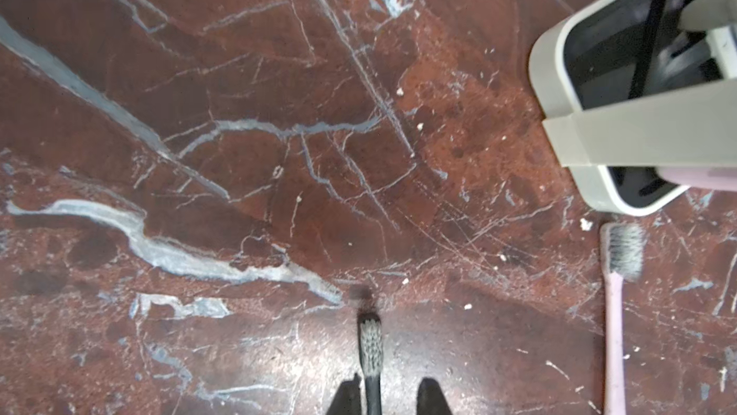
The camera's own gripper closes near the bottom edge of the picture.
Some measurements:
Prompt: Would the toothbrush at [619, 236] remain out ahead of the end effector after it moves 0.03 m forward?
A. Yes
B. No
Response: A. Yes

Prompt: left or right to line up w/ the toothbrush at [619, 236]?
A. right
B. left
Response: A. right

